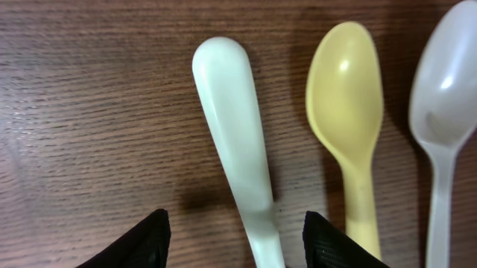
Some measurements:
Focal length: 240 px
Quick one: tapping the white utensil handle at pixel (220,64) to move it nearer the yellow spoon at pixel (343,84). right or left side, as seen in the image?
left
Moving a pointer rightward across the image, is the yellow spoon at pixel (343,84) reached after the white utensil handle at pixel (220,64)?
yes
